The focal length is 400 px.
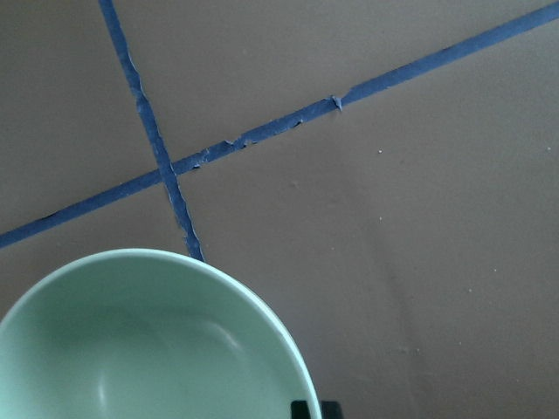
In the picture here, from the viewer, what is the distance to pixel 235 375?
0.671ft

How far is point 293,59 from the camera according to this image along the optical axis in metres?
0.275

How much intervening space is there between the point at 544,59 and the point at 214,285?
0.796ft

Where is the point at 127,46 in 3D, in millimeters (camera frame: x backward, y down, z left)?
(-293, -117, 111)

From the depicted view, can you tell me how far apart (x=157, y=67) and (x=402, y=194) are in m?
0.192

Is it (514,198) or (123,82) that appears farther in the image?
(123,82)

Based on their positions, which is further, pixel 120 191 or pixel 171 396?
pixel 120 191

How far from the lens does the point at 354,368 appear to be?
25.8 cm

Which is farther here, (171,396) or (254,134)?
(254,134)

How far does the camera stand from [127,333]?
202 millimetres

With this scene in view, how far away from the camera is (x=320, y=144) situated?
0.269 metres

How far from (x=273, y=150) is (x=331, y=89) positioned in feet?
0.183

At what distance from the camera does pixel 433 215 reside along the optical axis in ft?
0.840

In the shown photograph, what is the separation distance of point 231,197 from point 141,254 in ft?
0.337

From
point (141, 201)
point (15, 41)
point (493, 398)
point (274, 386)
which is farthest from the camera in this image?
point (15, 41)

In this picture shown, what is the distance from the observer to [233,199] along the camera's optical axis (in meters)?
0.276

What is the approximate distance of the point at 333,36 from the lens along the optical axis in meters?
0.272

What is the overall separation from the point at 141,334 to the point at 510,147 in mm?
241

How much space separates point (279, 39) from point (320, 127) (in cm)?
6.8

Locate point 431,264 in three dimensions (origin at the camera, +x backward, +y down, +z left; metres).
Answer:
(-0.255, 0.035, -0.095)

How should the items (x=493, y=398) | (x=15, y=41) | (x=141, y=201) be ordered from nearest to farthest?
(x=493, y=398)
(x=141, y=201)
(x=15, y=41)

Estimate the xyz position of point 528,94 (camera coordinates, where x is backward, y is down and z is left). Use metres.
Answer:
(-0.251, -0.071, -0.155)

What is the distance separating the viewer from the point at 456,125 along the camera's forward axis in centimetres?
25.7
